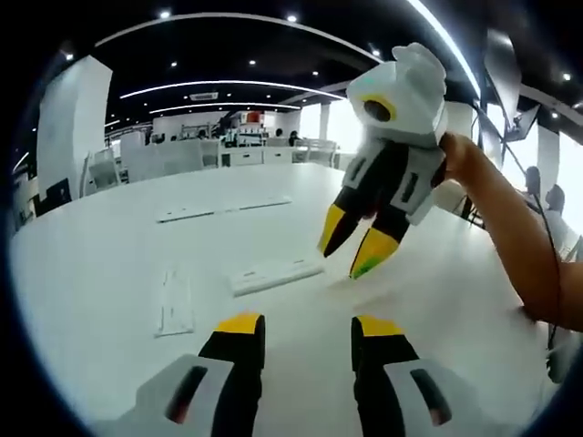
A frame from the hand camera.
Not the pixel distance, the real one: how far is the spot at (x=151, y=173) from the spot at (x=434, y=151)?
1234 millimetres.
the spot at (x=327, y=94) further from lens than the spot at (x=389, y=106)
Yep.
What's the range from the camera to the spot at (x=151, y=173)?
821 millimetres.
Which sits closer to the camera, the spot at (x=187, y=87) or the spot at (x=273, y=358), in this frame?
The spot at (x=273, y=358).
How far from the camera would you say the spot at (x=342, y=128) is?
4687 millimetres.
